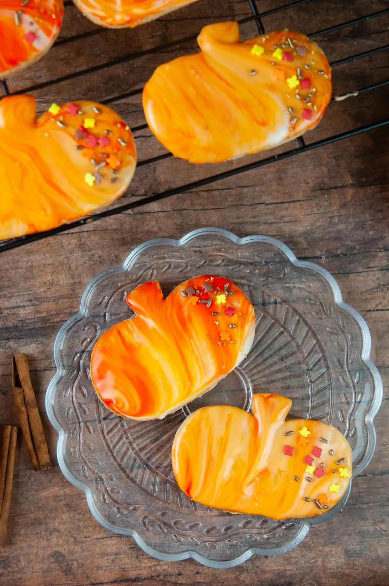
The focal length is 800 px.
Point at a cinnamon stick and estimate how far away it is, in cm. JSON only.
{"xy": [31, 411], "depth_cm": 43.9}
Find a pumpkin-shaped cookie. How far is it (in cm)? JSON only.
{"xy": [238, 94], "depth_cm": 38.0}
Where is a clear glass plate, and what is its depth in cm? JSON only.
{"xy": [276, 362], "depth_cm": 44.0}
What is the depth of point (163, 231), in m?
0.443
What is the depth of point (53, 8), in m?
0.377
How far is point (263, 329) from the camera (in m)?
0.440
